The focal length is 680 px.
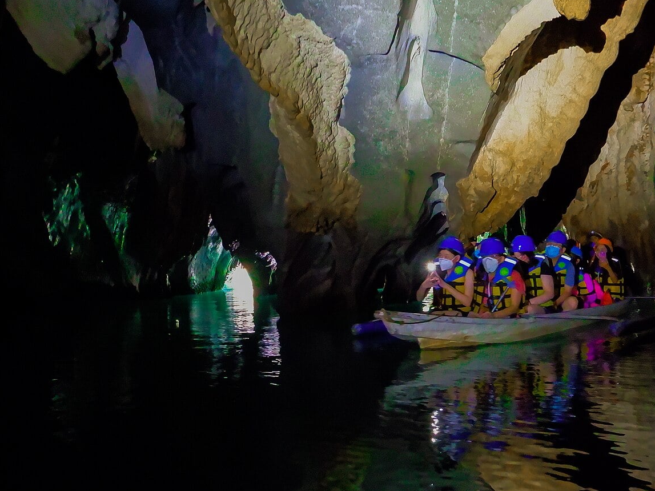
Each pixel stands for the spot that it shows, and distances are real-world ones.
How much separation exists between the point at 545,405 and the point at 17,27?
1220cm

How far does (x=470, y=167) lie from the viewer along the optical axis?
40.1ft

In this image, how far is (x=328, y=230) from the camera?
13370 millimetres

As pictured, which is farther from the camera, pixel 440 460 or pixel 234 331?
pixel 234 331

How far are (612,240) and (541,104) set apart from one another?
6640 mm

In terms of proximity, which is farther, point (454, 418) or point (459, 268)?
point (459, 268)

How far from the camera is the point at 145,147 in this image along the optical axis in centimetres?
1753

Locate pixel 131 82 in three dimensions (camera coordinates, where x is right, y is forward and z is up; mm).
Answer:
(-3704, 13007, 3067)

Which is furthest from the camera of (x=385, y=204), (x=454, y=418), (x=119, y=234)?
(x=119, y=234)

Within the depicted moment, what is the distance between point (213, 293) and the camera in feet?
90.3

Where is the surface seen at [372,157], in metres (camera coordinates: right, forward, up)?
(0.76, 11.68, 1.49)

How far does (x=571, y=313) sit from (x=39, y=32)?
32.9 ft

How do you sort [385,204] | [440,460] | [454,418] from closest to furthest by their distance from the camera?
[440,460], [454,418], [385,204]

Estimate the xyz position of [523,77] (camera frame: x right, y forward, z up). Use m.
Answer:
(3.32, 11.69, 2.83)

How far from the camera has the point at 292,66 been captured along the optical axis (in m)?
9.89

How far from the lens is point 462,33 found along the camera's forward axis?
33.2 feet

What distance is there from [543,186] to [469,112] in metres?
6.12

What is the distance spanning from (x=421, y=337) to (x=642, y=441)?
11.3ft

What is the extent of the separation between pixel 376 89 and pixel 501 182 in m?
3.64

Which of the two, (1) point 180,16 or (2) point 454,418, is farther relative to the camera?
(1) point 180,16

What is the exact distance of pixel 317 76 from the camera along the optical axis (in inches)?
400

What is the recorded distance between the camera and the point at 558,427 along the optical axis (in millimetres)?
4011

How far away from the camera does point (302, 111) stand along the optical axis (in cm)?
1040
